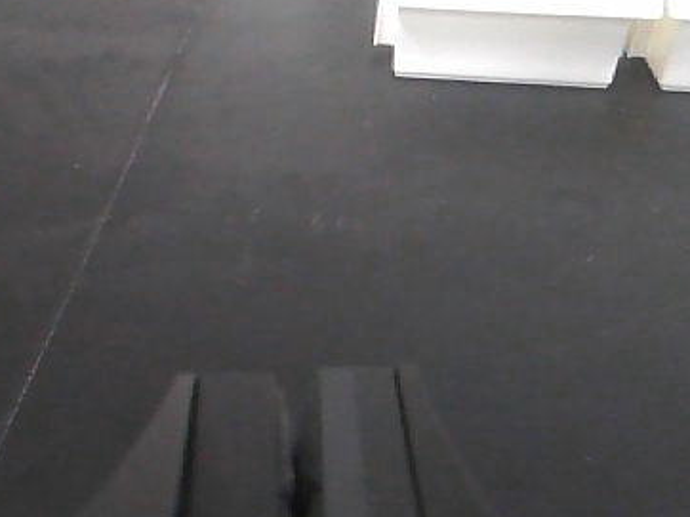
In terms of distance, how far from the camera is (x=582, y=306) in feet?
1.280

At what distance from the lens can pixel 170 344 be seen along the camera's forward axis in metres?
0.354

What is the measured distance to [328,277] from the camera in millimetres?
394

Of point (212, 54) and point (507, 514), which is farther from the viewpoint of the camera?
point (212, 54)

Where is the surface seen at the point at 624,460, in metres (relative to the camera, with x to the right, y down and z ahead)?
(0.092, 0.067, 0.323)

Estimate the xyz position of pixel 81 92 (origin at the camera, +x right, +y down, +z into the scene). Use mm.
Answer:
(-151, -95, 524)

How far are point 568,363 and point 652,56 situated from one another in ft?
0.945

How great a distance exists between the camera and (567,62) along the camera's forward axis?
0.554 meters

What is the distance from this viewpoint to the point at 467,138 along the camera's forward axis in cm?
50.3

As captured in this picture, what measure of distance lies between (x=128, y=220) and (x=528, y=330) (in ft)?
0.595

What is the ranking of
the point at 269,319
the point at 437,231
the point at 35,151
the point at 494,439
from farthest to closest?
the point at 35,151, the point at 437,231, the point at 269,319, the point at 494,439

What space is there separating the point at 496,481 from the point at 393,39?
0.348 meters

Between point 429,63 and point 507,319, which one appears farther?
point 429,63

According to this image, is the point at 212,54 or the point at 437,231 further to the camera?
the point at 212,54

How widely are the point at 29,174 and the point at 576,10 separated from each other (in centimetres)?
30.4

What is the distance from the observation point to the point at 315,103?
1.733ft

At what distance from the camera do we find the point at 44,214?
16.53 inches

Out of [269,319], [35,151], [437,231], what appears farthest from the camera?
[35,151]

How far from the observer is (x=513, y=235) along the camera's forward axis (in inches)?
16.87

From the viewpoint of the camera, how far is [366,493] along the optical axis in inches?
3.50

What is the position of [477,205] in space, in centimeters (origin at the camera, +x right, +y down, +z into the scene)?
(6.3, -2.6, 44.8)

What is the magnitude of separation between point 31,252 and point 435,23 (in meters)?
0.271

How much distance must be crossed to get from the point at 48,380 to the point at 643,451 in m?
0.207
